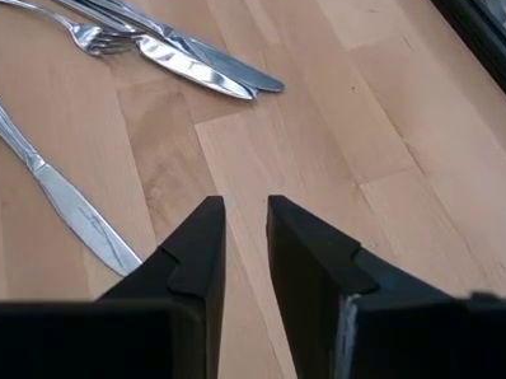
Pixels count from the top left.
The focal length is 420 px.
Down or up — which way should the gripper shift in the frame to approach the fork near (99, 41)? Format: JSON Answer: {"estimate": "up"}
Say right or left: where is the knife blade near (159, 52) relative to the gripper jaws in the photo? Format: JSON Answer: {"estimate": "left"}
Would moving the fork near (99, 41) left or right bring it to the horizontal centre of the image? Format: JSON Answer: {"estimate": "right"}
